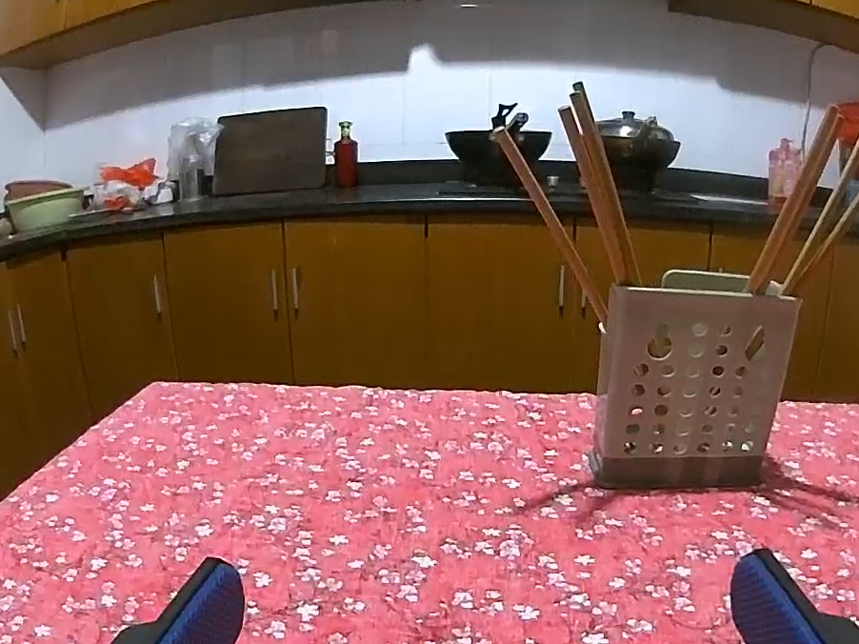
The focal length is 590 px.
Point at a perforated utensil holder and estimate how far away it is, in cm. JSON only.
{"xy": [692, 362], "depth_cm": 37.0}
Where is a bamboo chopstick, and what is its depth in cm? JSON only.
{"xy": [804, 259], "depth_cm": 33.9}
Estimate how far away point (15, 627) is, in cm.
22.7
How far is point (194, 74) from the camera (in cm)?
177.7
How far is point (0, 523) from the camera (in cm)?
30.7
